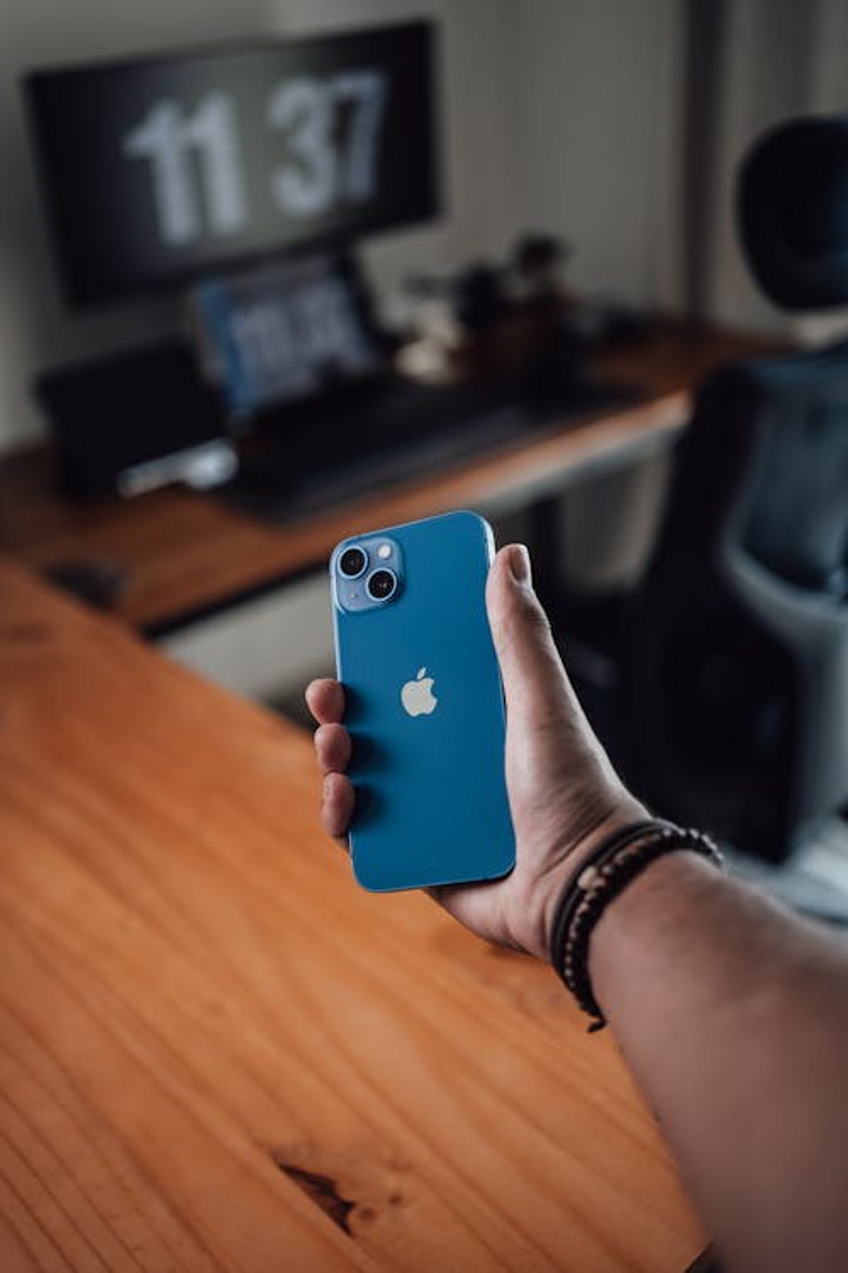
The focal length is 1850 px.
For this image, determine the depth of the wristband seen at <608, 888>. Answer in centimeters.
That's 65.2 cm.

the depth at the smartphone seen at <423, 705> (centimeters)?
Estimated at 71.9 cm.

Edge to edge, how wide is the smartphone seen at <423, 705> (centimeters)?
About 6.0 cm.

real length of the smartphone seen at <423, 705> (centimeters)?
I make the smartphone seen at <423, 705> about 14.2 cm.

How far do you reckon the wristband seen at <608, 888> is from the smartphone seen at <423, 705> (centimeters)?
They're about 11.2 cm apart.

